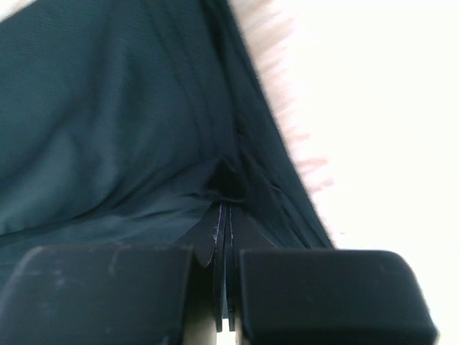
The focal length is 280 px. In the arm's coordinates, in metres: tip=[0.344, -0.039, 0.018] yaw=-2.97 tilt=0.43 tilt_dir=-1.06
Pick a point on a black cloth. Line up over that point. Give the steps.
Black cloth: at (136, 120)
Where the gripper would land: (227, 200)
Offset right in the picture ≈ -0.045 m
Offset up in the picture ≈ 0.043 m
Picture right, in the arm's axes = (cos(yaw), sin(yaw)) = (cos(-2.97), sin(-2.97)) = (-0.985, -0.171)
Picture up, in the arm's axes = (-sin(yaw), cos(yaw)) = (0.171, -0.985)
Move = offset right × picture right + offset up × picture up = -0.045 × (-0.985, -0.171) + 0.043 × (0.171, -0.985) = (0.052, -0.035) m
Target = tip + move = (0.344, -0.039) + (0.052, -0.035) = (0.396, -0.074) m
Length of the move = √(0.052² + (-0.035)²) = 0.063 m
Lined up to begin with (within 0.02 m)? 0.063 ≥ 0.02, so no
